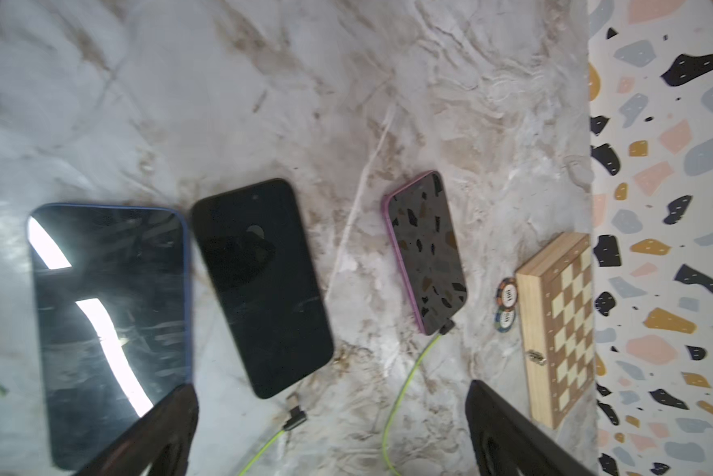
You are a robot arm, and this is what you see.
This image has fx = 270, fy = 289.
(1) how far ahead of the gripper tips is the chessboard seen at x=554, y=278 along its axis
(in cm) Tell me briefly.
Solution: Looks like 21.6 centimeters.
(2) Please report the distance between the fingertips and the dark grey phone seen at x=108, y=255. (in cm) Tell me briefly.
Solution: 14.3 centimeters away.
(3) For alignment with the chessboard seen at x=554, y=278, would you move the gripper left or right? Tell me briefly.
Solution: I'm going with right.
